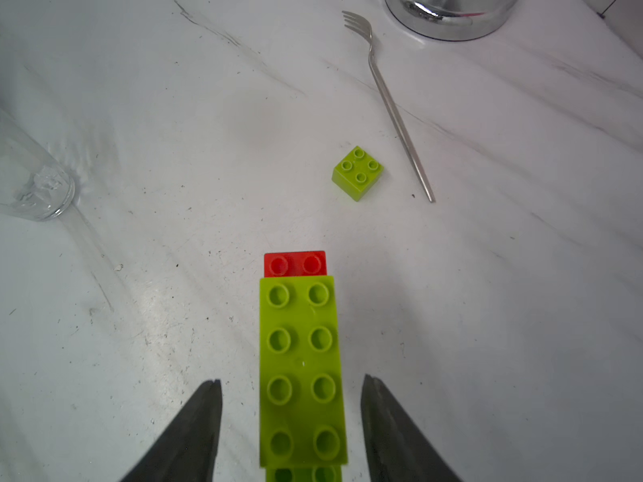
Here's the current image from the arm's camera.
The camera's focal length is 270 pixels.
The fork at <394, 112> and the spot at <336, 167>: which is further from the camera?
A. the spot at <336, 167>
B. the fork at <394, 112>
B
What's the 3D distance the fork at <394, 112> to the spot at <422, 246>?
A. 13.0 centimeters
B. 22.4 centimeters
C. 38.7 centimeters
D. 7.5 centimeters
A
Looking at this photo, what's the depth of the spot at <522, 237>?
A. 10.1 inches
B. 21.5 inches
A
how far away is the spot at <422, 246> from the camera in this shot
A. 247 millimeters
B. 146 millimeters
A
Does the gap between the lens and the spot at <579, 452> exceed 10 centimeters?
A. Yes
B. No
A
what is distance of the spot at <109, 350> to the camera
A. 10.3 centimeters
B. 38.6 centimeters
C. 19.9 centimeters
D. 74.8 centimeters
C
